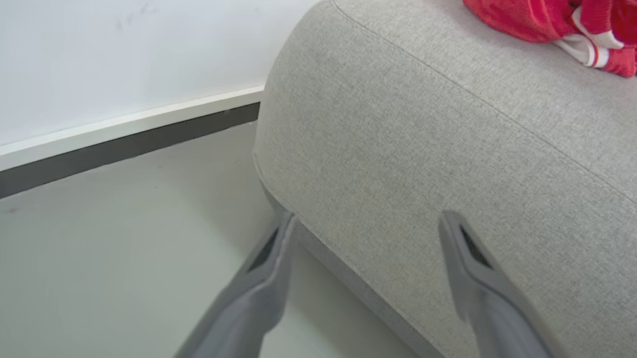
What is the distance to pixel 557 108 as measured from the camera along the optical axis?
0.249m

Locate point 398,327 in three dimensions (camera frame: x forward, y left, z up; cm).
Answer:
(37.1, -8.9, -16.5)

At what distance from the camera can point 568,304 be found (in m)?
0.227

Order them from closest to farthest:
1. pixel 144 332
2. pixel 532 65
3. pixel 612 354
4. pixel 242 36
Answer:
1. pixel 612 354
2. pixel 532 65
3. pixel 144 332
4. pixel 242 36

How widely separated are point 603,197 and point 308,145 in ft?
0.818

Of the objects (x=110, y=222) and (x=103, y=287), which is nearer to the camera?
(x=103, y=287)

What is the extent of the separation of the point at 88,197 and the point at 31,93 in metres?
0.141

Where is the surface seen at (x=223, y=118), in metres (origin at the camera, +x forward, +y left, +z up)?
(0.648, 0.166, 0.107)

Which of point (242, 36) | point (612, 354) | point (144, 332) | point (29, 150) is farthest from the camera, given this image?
point (242, 36)

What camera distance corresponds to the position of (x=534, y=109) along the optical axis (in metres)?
0.250

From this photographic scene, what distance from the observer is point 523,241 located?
0.785 ft

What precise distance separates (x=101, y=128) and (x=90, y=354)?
0.283 m

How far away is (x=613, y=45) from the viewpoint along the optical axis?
26.8cm

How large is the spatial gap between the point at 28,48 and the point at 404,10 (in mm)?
388

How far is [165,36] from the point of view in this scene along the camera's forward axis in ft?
1.614

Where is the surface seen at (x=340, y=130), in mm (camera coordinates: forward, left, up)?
(318, -21, 44)

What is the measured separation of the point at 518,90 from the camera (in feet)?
0.851

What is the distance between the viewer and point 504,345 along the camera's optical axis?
63 mm

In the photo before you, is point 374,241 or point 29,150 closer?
point 374,241

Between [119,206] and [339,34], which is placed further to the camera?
[119,206]

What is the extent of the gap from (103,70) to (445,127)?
1.392 ft

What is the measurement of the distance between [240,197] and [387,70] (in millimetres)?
342

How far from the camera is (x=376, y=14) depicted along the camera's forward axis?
0.314 metres
